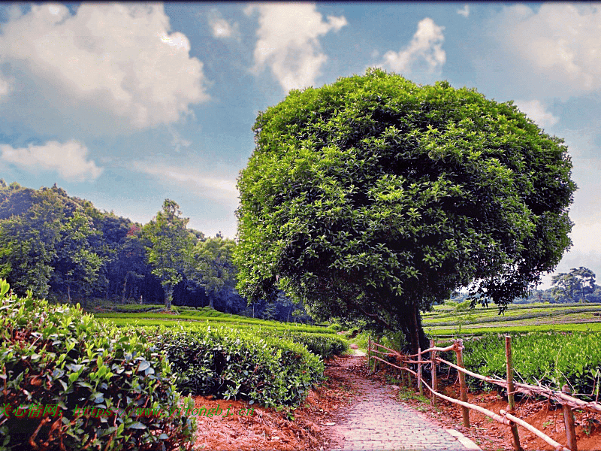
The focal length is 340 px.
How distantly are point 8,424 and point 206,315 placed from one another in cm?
3228

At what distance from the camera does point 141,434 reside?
2.71 m

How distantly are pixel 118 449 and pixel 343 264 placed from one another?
4.55 m

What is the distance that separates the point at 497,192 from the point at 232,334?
5.95 m

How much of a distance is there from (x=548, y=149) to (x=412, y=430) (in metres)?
8.12

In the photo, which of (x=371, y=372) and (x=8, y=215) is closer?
(x=371, y=372)

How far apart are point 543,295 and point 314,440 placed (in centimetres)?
1487

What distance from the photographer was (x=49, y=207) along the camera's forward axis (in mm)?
22710

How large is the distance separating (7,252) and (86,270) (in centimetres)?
835

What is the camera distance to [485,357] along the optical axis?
6892mm

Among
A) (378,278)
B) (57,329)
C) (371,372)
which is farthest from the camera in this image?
(371,372)

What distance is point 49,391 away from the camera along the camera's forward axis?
236 cm

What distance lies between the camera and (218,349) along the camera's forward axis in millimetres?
5324

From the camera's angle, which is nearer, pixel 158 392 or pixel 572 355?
pixel 158 392

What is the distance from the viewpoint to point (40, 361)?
242 centimetres

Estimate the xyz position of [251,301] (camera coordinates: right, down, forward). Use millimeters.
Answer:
(-1348, 2112, 9381)

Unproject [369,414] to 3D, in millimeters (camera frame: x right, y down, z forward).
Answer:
(1280, 3494, 6177)

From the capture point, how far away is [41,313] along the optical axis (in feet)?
9.62

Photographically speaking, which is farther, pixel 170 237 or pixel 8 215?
pixel 170 237

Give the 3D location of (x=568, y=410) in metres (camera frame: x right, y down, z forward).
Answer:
(2.47, 1.70, 3.00)

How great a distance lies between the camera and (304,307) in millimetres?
13722

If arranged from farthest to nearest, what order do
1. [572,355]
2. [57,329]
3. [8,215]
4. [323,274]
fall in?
[8,215] → [323,274] → [572,355] → [57,329]

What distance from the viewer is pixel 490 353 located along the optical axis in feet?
22.9
